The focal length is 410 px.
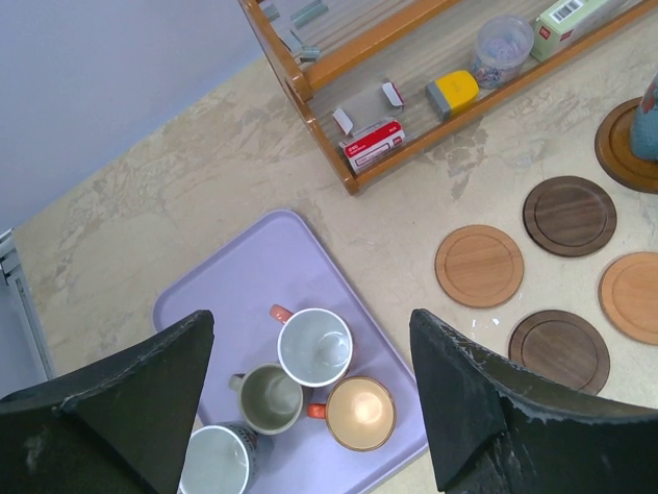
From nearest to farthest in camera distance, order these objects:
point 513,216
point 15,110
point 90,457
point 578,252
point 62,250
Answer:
1. point 90,457
2. point 578,252
3. point 513,216
4. point 15,110
5. point 62,250

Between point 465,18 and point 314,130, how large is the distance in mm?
253

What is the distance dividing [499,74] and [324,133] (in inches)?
8.15

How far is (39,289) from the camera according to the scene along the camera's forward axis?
0.555 m

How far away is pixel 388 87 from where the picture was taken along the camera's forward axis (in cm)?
48.7

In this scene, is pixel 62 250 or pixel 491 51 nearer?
pixel 491 51

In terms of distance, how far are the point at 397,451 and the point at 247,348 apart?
19.4 centimetres

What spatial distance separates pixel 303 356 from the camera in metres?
0.395

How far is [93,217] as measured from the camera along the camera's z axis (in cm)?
56.7

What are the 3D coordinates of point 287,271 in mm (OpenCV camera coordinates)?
(-48, 29, 476)

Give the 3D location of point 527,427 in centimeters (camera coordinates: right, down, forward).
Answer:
(3.1, 2.9, 6.3)

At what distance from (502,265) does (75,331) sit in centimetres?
52.9

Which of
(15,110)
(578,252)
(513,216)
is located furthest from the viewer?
(15,110)

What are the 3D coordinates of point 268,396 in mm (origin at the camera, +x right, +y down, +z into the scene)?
(-65, 159, 430)

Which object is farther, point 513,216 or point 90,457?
point 513,216

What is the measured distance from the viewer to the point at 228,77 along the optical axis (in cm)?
58.0

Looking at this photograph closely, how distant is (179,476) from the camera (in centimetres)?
11.3

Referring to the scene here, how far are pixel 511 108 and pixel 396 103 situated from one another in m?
0.136

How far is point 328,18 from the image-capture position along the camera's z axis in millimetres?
372

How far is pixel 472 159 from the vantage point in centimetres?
46.6

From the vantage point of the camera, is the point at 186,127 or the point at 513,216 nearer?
the point at 513,216

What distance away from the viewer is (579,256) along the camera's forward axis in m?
0.411

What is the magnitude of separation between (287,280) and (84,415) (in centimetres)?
40.4
